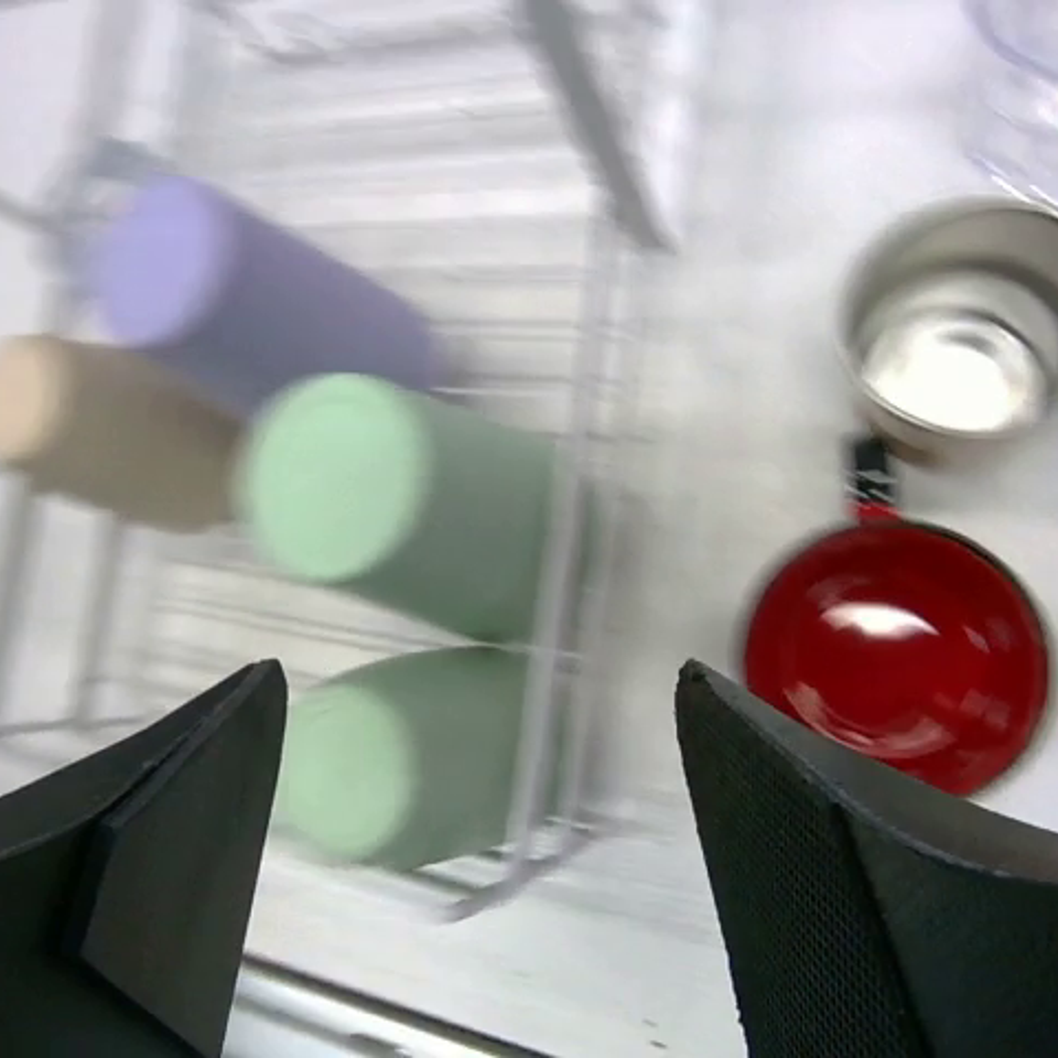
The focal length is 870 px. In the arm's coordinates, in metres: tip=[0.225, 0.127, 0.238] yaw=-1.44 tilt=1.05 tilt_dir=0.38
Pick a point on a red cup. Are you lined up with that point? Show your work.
Red cup: at (898, 640)
Where the gripper would land, going straight down: (696, 650)
Gap right in the image ≈ 0.075 m
Gap up in the image ≈ 0.004 m
Image right, in the arm's axes = (cos(yaw), sin(yaw)) = (cos(-1.44), sin(-1.44)) = (0.130, -0.991)
Image up, in the arm's axes = (-sin(yaw), cos(yaw)) = (0.991, 0.130)
Move = gap right × image right + gap up × image up = 0.075 × (0.130, -0.991) + 0.004 × (0.991, 0.130) = (0.014, -0.074) m
New position = tip + move = (0.225, 0.127) + (0.014, -0.074) = (0.239, 0.053) m
Length of the move = √(0.014² + (-0.074)²) = 0.075 m
Lined up (within 0.02 m)? 0.075 ≥ 0.02, so no
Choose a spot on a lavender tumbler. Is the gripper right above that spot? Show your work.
Lavender tumbler: at (197, 285)
Where the gripper would land, going straight down: (696, 650)
Gap right in the image ≈ -0.117 m
Gap up in the image ≈ 0.109 m
Image right, in the arm's axes = (cos(yaw), sin(yaw)) = (cos(-1.44), sin(-1.44)) = (0.130, -0.991)
Image up, in the arm's axes = (-sin(yaw), cos(yaw)) = (0.991, 0.130)
Move = gap right × image right + gap up × image up = -0.117 × (0.130, -0.991) + 0.109 × (0.991, 0.130) = (0.093, 0.130) m
New position = tip + move = (0.225, 0.127) + (0.093, 0.130) = (0.318, 0.257) m
Length of the move = √(0.093² + 0.130²) = 0.160 m
Lined up (within 0.02 m)? 0.160 ≥ 0.02, so no
